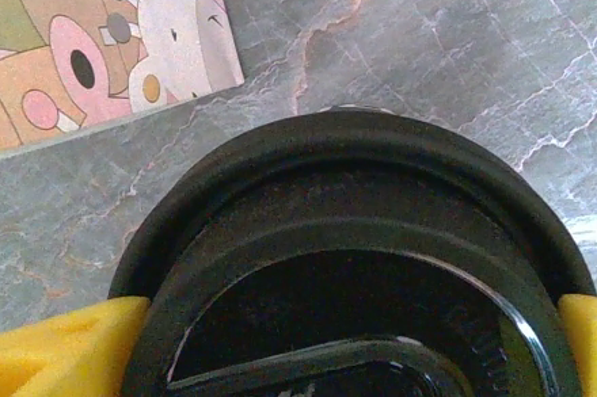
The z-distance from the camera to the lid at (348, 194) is 7.9 centimeters.
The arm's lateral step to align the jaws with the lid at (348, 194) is 0.1 centimeters to the left.
